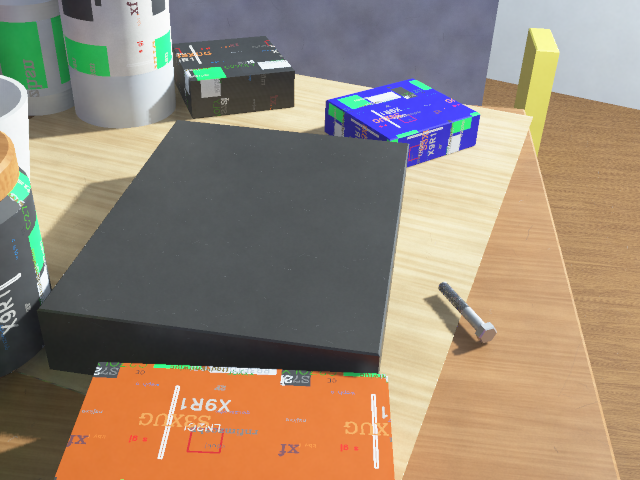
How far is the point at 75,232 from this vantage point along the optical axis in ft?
1.476

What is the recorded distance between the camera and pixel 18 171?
331mm

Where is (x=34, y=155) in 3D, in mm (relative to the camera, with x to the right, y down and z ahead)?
(-195, -58, 525)

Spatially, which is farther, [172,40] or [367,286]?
[172,40]

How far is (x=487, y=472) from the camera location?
1.039 ft

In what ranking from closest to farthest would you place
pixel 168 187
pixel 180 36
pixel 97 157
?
pixel 168 187, pixel 97 157, pixel 180 36

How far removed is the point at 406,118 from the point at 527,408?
248 millimetres

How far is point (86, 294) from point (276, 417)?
0.357ft

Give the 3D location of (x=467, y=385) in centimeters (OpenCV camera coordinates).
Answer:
(6.9, 6.8, 35.8)

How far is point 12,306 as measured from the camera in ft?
1.090

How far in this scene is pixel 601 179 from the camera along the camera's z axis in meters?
2.418

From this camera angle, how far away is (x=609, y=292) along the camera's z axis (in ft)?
6.341

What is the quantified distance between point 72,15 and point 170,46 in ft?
0.240

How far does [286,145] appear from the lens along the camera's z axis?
471mm

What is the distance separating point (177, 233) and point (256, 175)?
71 millimetres

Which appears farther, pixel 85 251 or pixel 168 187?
pixel 168 187

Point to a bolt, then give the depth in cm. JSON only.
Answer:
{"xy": [473, 319], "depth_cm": 38.5}

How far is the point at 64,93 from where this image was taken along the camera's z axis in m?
0.580
